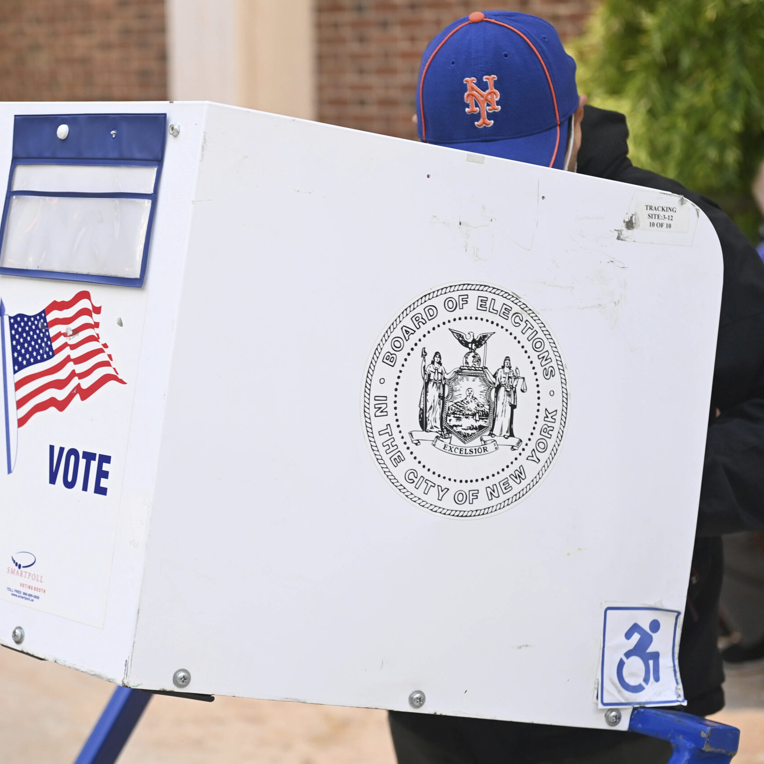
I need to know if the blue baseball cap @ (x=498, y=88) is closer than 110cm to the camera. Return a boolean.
false
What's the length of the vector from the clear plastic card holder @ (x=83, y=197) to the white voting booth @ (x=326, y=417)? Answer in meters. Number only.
0.304
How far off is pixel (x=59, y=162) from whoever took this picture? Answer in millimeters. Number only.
1847
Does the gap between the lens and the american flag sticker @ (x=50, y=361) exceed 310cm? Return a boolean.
false
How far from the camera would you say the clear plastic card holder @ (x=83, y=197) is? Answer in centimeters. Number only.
182.2
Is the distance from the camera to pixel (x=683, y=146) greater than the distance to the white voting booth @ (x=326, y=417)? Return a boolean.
true
